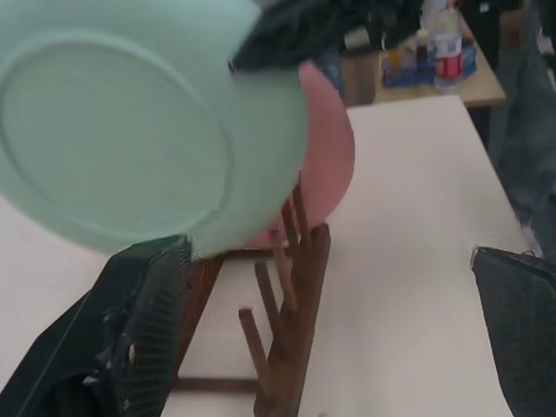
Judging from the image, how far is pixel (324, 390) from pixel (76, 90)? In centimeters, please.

22.0

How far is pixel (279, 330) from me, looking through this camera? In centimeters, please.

31.7

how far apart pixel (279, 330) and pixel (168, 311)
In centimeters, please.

24.2

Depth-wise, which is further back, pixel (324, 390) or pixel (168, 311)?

pixel (324, 390)

